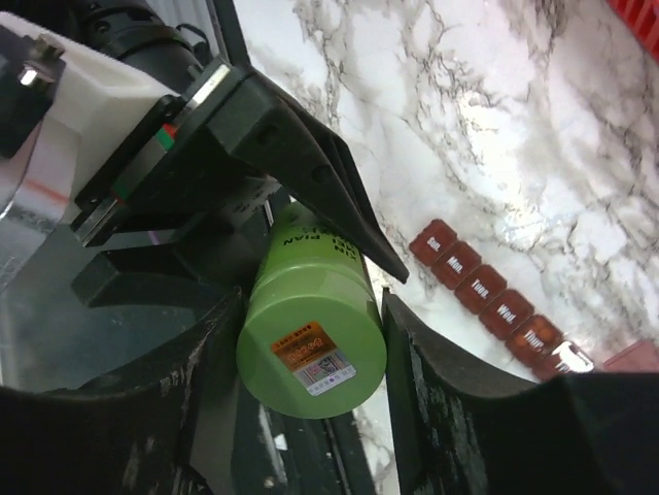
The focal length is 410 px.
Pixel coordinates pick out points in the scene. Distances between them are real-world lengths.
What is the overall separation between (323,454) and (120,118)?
385 mm

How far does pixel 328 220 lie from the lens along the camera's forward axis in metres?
0.16

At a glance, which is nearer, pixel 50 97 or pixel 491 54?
pixel 50 97

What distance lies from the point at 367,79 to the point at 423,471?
0.41 metres

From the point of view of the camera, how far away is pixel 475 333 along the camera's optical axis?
1.186 feet

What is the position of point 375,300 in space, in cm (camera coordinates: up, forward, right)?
(-1.7, 13.8, 1.5)

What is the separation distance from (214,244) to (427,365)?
0.14 metres

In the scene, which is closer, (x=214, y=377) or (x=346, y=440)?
(x=214, y=377)

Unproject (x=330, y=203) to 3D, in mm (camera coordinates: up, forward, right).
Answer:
(18, 159, -1)

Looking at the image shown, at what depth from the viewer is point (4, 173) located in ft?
0.25

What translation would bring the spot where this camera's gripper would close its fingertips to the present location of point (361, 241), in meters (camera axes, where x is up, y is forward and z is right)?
(0.023, 0.026, 0.019)

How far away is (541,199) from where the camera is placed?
0.35m

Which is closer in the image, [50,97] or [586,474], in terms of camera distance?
[586,474]

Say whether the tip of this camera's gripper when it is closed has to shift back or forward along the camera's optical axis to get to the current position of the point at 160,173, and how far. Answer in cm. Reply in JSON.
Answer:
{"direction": "back", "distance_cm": 2.3}

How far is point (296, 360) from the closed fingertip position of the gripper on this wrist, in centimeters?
2.8

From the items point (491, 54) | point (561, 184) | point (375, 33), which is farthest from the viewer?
point (375, 33)

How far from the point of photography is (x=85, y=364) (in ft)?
1.78

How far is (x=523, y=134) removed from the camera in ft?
1.19

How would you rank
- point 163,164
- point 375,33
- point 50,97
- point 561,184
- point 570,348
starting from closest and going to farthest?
point 50,97, point 163,164, point 570,348, point 561,184, point 375,33

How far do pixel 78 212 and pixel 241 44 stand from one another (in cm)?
43.2

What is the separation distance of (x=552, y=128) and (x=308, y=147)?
0.997 ft

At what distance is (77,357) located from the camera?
54.9 centimetres

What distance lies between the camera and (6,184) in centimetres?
7.5

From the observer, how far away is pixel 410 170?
39.9 centimetres

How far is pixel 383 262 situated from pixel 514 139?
0.25 metres

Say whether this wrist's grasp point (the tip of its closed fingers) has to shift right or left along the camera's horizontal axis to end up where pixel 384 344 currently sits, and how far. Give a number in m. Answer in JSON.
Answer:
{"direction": "right", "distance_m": 0.022}

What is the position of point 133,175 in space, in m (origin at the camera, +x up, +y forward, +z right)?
(0.023, 0.127, -0.063)
